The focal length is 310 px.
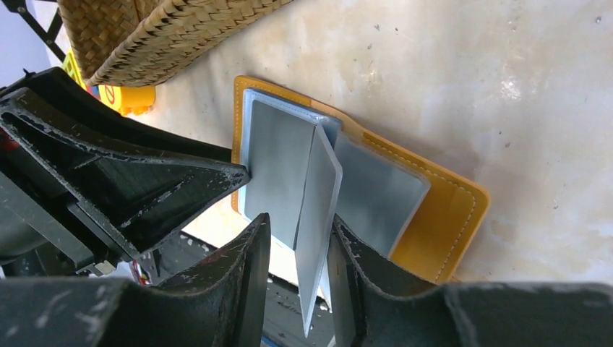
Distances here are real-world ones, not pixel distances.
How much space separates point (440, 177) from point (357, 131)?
0.04 metres

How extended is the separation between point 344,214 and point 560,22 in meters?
0.11

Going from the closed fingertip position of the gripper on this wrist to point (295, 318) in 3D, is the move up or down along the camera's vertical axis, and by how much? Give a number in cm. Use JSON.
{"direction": "down", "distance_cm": 8.6}

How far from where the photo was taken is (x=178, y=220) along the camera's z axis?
0.19 metres

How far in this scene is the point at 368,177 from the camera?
0.478ft

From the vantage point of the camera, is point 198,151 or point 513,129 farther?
point 198,151

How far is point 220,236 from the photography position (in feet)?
0.93

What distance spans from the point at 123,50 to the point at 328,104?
12.0 centimetres

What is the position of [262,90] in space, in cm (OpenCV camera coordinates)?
(-2.6, -5.0, 18.2)

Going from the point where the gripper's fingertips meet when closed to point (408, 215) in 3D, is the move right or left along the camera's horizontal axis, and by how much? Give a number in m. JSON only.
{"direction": "right", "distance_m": 0.048}

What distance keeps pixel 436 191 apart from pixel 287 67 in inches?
4.16

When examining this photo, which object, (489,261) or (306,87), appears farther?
(306,87)

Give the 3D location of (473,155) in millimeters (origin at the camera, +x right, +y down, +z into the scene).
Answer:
(66, -8, 122)

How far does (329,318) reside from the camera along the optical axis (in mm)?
206

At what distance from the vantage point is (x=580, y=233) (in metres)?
0.11

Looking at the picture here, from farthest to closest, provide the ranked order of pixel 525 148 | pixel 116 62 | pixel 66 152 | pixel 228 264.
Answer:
pixel 116 62, pixel 66 152, pixel 525 148, pixel 228 264

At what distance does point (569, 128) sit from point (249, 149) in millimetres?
159

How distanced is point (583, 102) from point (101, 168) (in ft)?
0.67

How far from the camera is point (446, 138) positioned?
0.420ft

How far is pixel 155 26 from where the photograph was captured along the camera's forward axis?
0.480ft

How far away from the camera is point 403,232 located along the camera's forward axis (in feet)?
0.46

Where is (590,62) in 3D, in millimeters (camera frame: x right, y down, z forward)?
(86, -34, 94)

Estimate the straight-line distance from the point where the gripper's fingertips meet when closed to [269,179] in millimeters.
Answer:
54

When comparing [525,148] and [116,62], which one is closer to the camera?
[525,148]

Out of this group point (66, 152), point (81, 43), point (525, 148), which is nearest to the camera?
point (525, 148)

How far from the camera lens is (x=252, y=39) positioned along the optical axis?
0.627 feet

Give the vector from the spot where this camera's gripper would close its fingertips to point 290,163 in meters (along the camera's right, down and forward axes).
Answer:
(-0.005, -0.028, 0.031)
